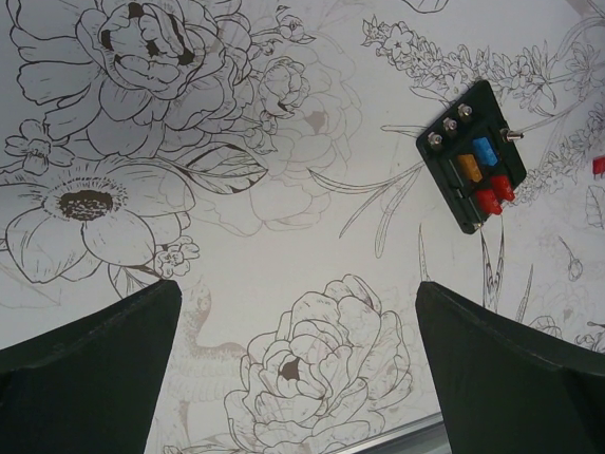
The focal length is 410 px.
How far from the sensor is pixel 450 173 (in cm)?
27.0

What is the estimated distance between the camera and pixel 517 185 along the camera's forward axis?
0.312 m

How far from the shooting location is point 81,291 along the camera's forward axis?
202 mm

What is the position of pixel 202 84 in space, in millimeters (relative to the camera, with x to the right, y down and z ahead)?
(-51, -72, 210)

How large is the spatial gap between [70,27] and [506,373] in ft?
0.694

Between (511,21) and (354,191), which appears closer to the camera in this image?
(354,191)

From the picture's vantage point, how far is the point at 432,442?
33.1cm

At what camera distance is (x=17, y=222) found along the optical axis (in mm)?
186

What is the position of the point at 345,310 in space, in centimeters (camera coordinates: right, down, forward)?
(2.9, 5.5, 27.1)

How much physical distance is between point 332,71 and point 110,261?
159 mm

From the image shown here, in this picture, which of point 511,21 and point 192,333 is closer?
point 192,333

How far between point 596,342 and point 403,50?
1.166ft

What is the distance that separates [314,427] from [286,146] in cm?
18.8

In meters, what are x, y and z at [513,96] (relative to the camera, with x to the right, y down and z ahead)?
(0.154, -0.095, 0.302)

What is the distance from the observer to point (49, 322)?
198mm

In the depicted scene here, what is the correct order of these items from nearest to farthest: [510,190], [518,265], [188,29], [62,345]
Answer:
[62,345], [188,29], [510,190], [518,265]

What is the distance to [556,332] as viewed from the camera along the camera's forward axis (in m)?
0.376

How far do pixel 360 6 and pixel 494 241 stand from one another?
0.197 metres

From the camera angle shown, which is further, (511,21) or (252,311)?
(511,21)

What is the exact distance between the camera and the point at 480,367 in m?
0.098

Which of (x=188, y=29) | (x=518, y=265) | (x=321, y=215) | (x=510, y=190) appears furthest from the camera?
(x=518, y=265)

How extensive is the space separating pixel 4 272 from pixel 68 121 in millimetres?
75

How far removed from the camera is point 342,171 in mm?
253
